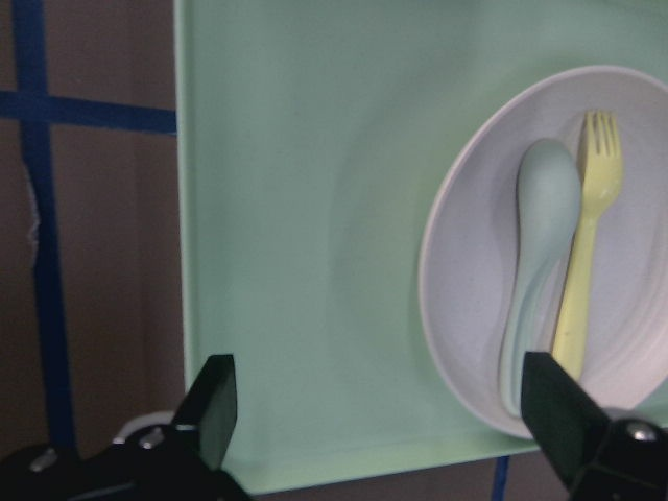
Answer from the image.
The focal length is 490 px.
<question>alignment move for the tray at (328, 114), in cm?</question>
<answer>left: 2.0 cm, then up: 8.5 cm</answer>
<question>alignment move for the spoon at (548, 180), in cm?</question>
<answer>right: 8.9 cm, then up: 5.4 cm</answer>
<question>alignment move for the plate at (470, 240), in cm?</question>
<answer>right: 5.2 cm, then up: 2.3 cm</answer>
